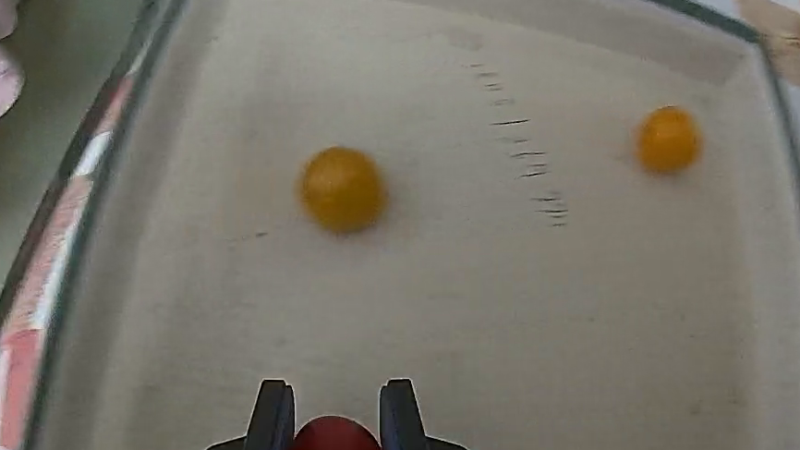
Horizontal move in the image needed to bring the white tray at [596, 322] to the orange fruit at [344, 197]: left.
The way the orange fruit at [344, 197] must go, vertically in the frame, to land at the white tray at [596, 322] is down.
